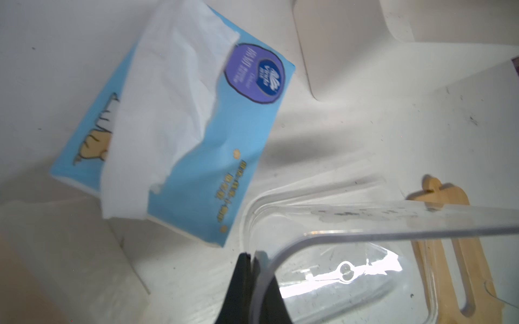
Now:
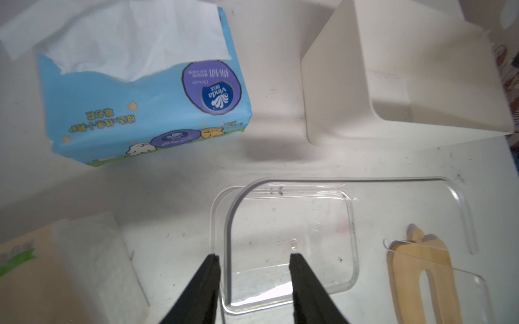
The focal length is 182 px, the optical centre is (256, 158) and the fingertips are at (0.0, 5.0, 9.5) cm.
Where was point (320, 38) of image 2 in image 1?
out of view
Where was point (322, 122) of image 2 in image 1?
[326, 69]
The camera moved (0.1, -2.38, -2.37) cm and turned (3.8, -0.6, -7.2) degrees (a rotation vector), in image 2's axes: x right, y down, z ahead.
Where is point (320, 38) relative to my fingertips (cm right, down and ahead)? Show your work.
Same point in image 1: out of view, so can't triangulate
Estimated depth: about 20.5 cm
Right of the camera: about 7.2 cm
Down from the camera: about -12.7 cm
From the fingertips = (right, down, depth) - fingertips = (7.2, -12.7, 20.5) - (0.0, 5.0, 9.5) = (7.2, -17.7, 11.0) cm
Between the fingers? no
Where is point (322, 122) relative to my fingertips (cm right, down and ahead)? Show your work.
Same point in image 1: (326, 69)
Lens distortion: small, but non-square pixels can throw off triangulation
Estimated depth: about 20.3 cm
Right of the camera: about 7.3 cm
Down from the camera: about -3.8 cm
From the fingertips = (right, down, depth) - fingertips = (7.3, -3.8, 20.3) - (0.0, 5.0, 9.5) = (7.3, -8.8, 10.8) cm
Between the fingers? no
